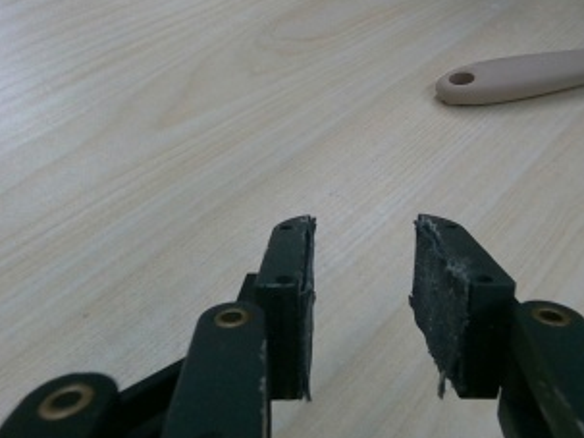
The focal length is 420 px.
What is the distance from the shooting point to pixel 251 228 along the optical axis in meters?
0.175

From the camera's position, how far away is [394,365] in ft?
0.480

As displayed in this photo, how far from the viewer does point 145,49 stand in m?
0.234

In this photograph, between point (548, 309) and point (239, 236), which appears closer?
point (548, 309)

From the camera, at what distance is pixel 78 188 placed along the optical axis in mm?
184

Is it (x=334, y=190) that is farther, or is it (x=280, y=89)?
(x=280, y=89)

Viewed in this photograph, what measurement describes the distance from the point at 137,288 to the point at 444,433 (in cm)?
12.0

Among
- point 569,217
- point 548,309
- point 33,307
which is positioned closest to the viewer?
point 548,309

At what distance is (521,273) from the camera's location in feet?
0.548

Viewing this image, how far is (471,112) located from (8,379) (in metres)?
0.229

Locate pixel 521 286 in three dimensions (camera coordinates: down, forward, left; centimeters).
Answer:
(2.8, 16.3, -9.4)

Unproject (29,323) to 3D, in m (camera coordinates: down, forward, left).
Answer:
(0.036, 0.153, 0.090)

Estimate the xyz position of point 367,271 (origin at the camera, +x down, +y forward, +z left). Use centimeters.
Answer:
(2.1, 16.6, -3.0)

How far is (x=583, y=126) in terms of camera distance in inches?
8.41

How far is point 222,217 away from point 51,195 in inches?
2.78

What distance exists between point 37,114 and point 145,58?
0.060 meters

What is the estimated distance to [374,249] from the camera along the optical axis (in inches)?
6.74

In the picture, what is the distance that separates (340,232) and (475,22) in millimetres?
187

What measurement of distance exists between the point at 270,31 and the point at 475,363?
0.225 metres

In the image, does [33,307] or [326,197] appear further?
[326,197]

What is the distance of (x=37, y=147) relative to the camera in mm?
195

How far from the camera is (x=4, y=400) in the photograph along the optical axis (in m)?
0.139

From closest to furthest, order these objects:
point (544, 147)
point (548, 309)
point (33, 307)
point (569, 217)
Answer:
point (548, 309) → point (33, 307) → point (569, 217) → point (544, 147)
